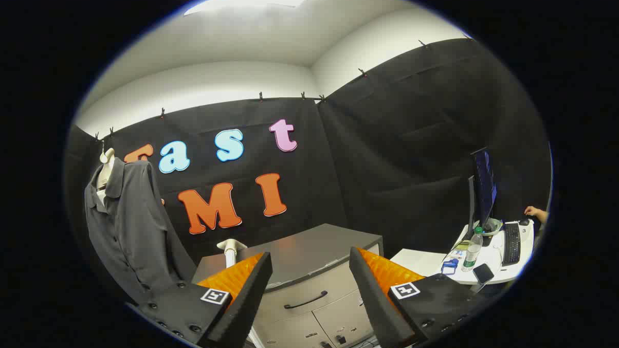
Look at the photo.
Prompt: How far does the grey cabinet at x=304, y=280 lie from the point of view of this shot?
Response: 299 mm

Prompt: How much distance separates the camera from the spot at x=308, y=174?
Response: 1340 mm

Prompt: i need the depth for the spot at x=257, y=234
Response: 1048 mm

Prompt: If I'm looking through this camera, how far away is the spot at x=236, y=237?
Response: 971 mm

